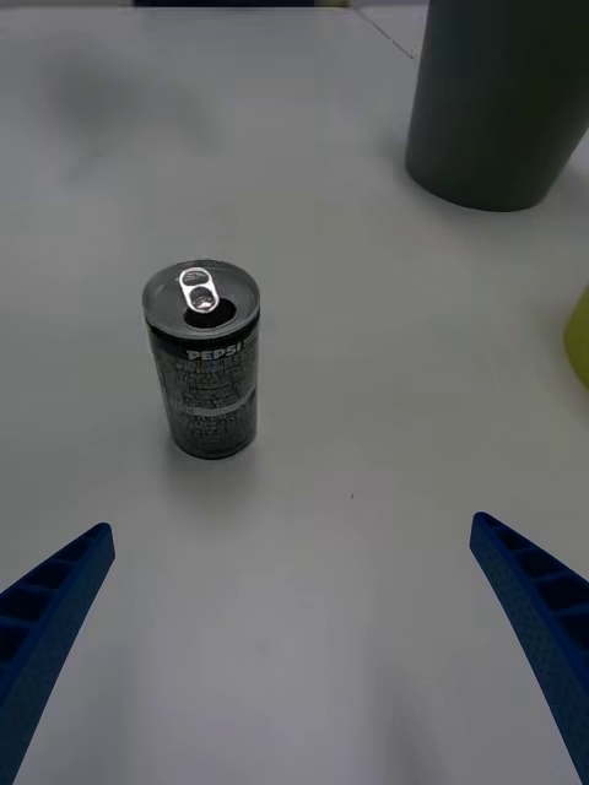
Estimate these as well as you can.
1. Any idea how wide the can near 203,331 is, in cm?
Roughly 4.7 cm.
